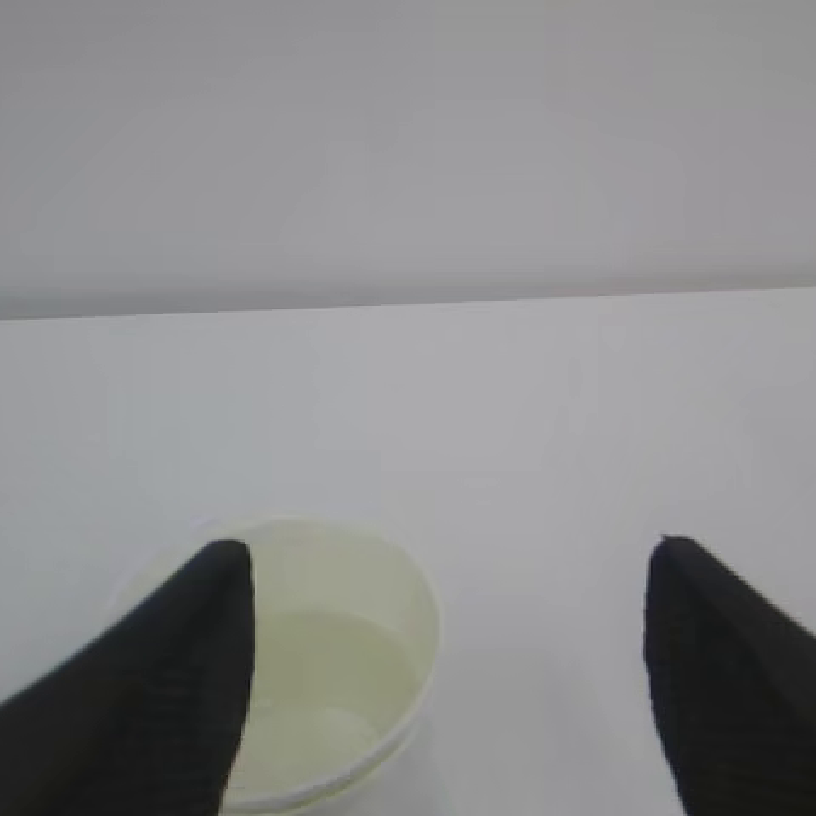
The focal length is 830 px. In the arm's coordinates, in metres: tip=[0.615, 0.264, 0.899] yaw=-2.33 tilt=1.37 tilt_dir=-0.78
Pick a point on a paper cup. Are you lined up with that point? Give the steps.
Paper cup: at (337, 655)
Where the gripper would land if lowered vertically: below the image
Offset right in the image ≈ -0.022 m
Offset up in the image ≈ 0.065 m
Image right, in the arm's axes = (cos(yaw), sin(yaw)) = (cos(-2.33), sin(-2.33)) = (-0.688, -0.725)
Image up, in the arm's axes = (-sin(yaw), cos(yaw)) = (0.725, -0.688)
Move = offset right × image right + offset up × image up = -0.022 × (-0.688, -0.725) + 0.065 × (0.725, -0.688) = (0.062, -0.029) m
Target = tip + move = (0.615, 0.264) + (0.062, -0.029) = (0.677, 0.235) m
Length of the move = √(0.062² + (-0.029)²) = 0.068 m
Lined up (within 0.02 m)? 0.068 ≥ 0.02, so no
